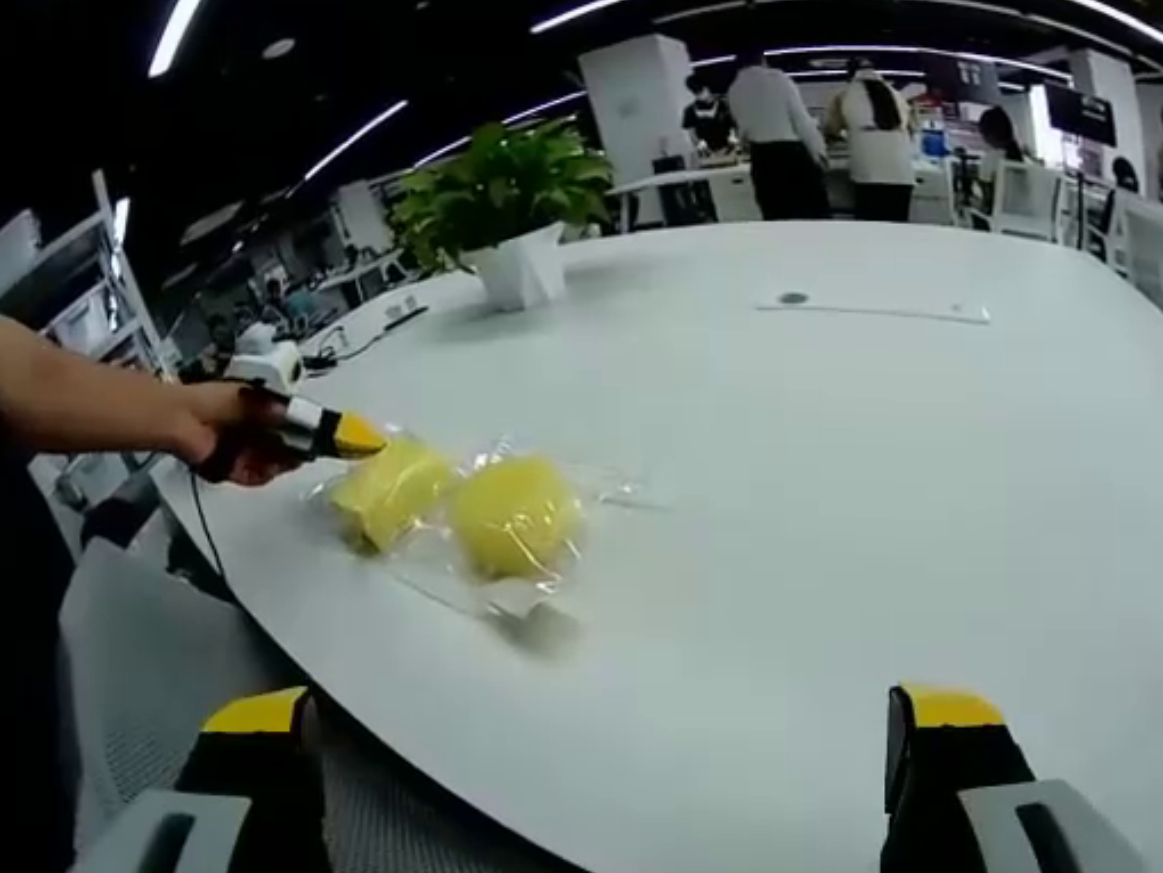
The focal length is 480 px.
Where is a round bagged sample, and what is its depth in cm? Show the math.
Pixel: (516, 511)
Endpoints: (464, 549), (571, 488)
Apparent size = √((571 - 464)² + (549 - 488)²) = 123 px
True size ≈ 7.8 cm
Distance = focal length × true size / apparent size = 480 × 7.8 / 123 = 30.4 cm
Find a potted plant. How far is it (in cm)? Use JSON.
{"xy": [486, 210], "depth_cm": 64.8}
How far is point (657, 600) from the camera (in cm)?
25.5
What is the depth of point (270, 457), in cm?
37.1
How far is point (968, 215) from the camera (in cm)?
171.0
